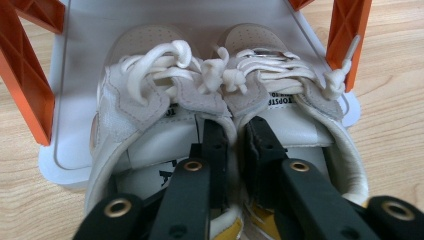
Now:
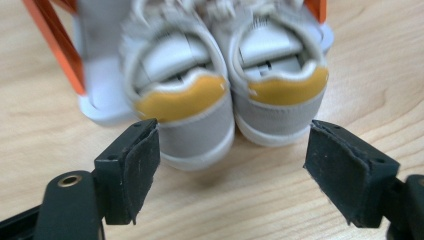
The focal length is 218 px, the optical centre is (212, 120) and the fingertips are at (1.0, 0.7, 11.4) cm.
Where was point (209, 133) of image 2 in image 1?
out of view
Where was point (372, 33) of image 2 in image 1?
[401, 109]
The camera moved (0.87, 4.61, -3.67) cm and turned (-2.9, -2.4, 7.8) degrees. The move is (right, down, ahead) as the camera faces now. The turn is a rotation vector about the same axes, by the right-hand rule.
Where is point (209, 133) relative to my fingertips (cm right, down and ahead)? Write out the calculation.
In image 1: out of view, so can't triangulate
Depth by eye ≈ 10.7 cm
Right of the camera = (x - centre x) * depth / focal length = (209 - 212) * 10.7 / 218 = -0.1 cm
Down from the camera = (y - centre y) * depth / focal length = (133 - 120) * 10.7 / 218 = 0.6 cm
From the fingertips = (right, down, depth) - fingertips = (-0.1, 0.6, 10.7) - (1.0, 0.7, 11.4) = (-1.1, -0.1, -0.7) cm
Between the fingers? yes
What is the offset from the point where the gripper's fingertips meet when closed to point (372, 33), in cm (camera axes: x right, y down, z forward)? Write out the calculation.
In image 1: (401, 109)
Lens distortion: small
With the camera's turn undone = (401, 109) rotated by (2.9, 2.4, -7.8) degrees = (415, 70)
Disparity in x = 415 - 372 = 43 px
Pixels from centre = 415 - 212 = 203 px
Depth = (focal length * move right - pixels from centre * move ahead) / disparity = (218 * 0.87 - 203 * (-3.67)) / 43 = (189.66 - (-745.01)) / 43 = 934.67 / 43 = 21.7 cm
Right of the camera ≈ 16.2 cm
Down from the camera ≈ -8.8 cm
From the fingertips = (right, down, depth) - fingertips = (16.2, -8.8, 21.7) - (1.0, 0.7, 11.4) = (15.2, -9.5, 10.3) cm
Between the fingers? no
